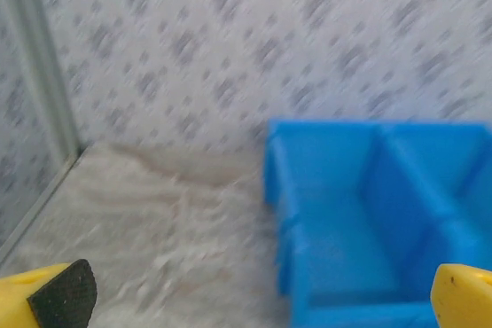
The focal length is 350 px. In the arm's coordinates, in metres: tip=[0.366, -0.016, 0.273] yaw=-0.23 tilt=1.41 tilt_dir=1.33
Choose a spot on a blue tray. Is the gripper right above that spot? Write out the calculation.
Blue tray: pixel (357, 325)
Going straight down, the gripper lands: below the picture
Error right in the picture ≈ 0.102 m
Error up in the picture ≈ 0.106 m
Picture right, in the arm's axes = (cos(yaw), sin(yaw)) = (cos(-0.23), sin(-0.23)) = (0.974, -0.228)
Picture up, in the arm's axes = (-sin(yaw), cos(yaw)) = (0.228, 0.974)
Move = error right × picture right + error up × picture up = 0.102 × (0.974, -0.228) + 0.106 × (0.228, 0.974) = (0.124, 0.080) m
Target = tip + move = (0.366, -0.016) + (0.124, 0.080) = (0.490, 0.064) m
Distance to move = √(0.124² + 0.080²) = 0.148 m
Lined up (within 0.02 m)? 0.148 ≥ 0.02, so no
